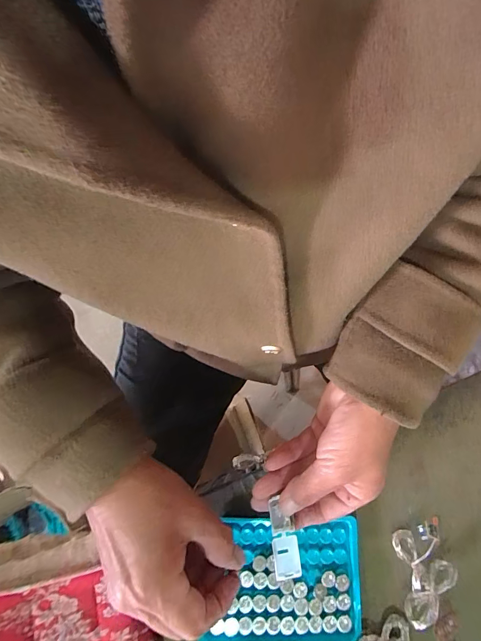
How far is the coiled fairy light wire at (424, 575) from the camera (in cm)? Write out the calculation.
Edge pixels: (417, 525), (435, 624)
Real span ≈ 8.2 cm
Span in the image = √((435 − 417)² + (624 − 525)²) = 101 px
Focal length ≈ 350 px
Distance = focal length × real span / span in the image = 350 × 8.2 / 101 = 28.4 cm
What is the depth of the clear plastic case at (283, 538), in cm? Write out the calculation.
Edge pixels: (278, 495), (289, 580)
Real span ≈ 6.6 cm
Span in the image = √((289 − 278)² + (580 − 495)²) = 86 px
Distance = focal length × real span / span in the image = 350 × 6.6 / 86 = 26.9 cm
